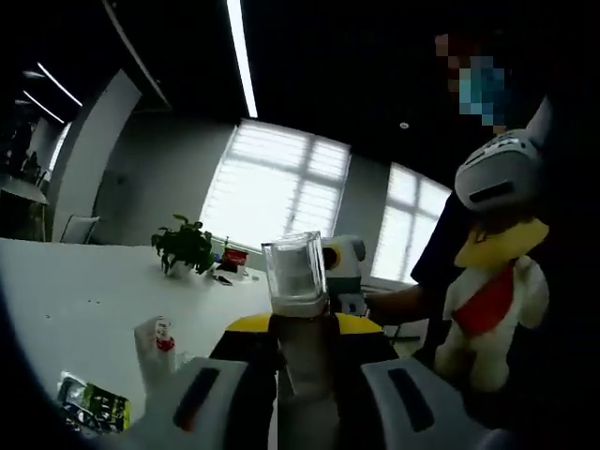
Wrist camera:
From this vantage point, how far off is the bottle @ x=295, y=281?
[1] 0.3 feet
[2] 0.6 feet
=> [1] 0.3 feet
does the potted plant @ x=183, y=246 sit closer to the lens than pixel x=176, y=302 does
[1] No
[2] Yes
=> [1] No
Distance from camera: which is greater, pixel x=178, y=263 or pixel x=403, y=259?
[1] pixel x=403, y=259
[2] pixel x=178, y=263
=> [1] pixel x=403, y=259
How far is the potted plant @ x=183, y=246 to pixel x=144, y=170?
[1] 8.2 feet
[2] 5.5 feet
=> [1] 8.2 feet
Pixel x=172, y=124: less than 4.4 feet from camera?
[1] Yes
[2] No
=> [2] No
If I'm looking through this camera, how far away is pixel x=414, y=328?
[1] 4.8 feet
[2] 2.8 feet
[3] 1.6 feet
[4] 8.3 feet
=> [4] 8.3 feet
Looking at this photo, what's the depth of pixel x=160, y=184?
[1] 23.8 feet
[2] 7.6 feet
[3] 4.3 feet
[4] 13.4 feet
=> [2] 7.6 feet
